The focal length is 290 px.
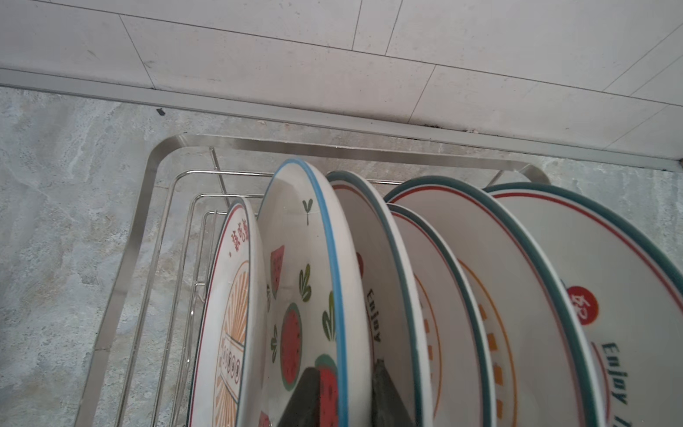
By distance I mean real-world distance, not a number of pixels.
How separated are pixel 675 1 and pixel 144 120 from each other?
1.755 ft

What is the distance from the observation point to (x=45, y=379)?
0.231 meters

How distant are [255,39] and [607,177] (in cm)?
48.6

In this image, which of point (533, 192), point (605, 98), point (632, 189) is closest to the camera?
point (533, 192)

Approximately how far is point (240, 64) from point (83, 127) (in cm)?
18.0

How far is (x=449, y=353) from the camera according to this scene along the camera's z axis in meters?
0.133

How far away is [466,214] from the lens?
0.147m

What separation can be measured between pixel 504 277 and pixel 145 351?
11.15 inches

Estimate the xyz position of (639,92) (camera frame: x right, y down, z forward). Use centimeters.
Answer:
(36.0, -13.7, 36.2)

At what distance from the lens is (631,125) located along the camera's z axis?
410mm

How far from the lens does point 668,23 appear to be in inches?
11.44

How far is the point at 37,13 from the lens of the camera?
0.289m

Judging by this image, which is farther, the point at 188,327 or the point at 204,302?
the point at 188,327

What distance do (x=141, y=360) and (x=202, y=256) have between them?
9.4 centimetres

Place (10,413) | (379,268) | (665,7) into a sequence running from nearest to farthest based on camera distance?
(379,268) < (10,413) < (665,7)

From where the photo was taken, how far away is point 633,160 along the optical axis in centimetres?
44.3

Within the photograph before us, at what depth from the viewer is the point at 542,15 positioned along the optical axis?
28.7 cm

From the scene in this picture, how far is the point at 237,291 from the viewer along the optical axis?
0.198m

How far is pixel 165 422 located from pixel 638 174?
630mm

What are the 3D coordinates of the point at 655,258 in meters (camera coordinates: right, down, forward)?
(0.127, 0.017, 0.120)

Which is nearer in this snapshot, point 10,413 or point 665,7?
point 10,413

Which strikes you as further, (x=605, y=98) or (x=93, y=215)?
(x=605, y=98)

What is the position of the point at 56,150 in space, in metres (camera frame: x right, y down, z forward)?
(-0.297, -0.062, 0.301)
